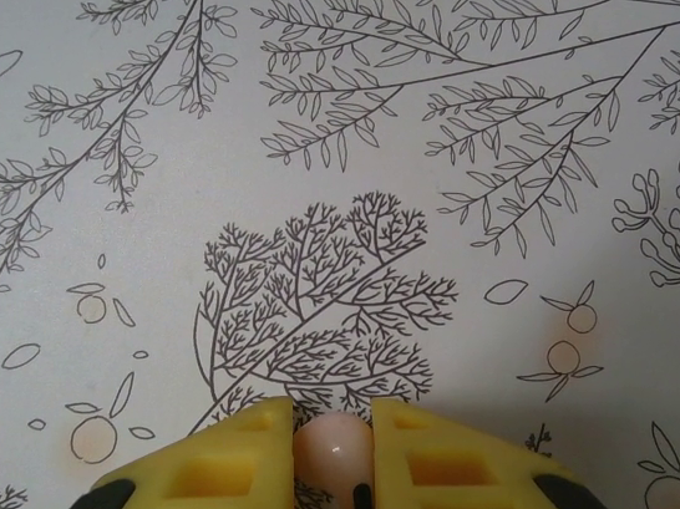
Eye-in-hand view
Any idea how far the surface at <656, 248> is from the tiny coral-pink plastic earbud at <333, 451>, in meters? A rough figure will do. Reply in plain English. Looks like 0.08 m.
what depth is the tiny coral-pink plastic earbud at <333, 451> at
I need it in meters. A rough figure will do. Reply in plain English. It's about 0.09 m away.
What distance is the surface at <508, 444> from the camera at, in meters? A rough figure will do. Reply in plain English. Its depth is about 0.07 m.
